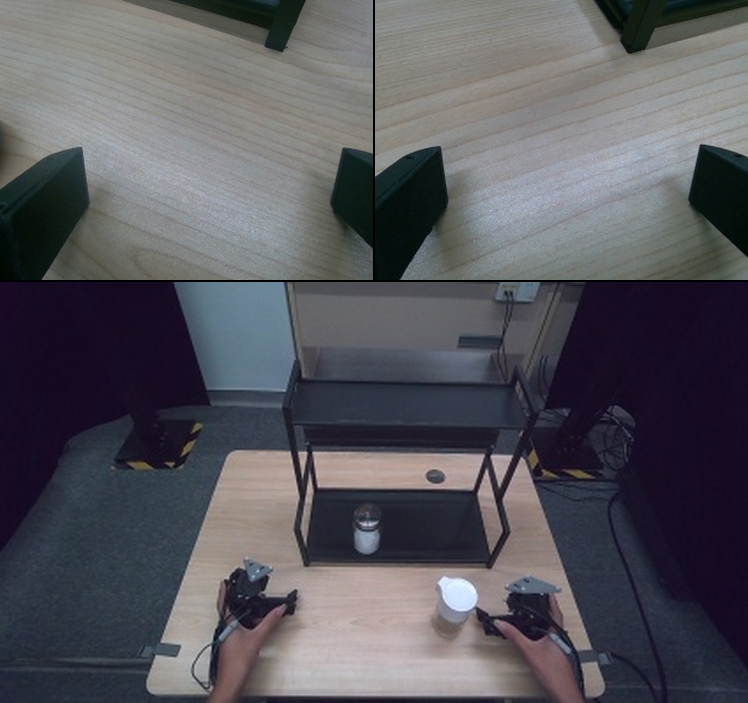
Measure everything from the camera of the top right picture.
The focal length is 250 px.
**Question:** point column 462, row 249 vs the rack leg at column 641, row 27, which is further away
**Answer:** the rack leg at column 641, row 27

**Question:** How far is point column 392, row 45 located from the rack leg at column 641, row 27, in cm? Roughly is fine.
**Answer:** 10 cm

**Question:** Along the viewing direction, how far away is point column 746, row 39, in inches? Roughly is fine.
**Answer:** 5 in

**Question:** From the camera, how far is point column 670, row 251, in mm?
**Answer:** 75 mm

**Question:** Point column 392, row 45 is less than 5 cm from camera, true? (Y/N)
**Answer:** N

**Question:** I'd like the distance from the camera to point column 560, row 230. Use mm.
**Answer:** 75 mm

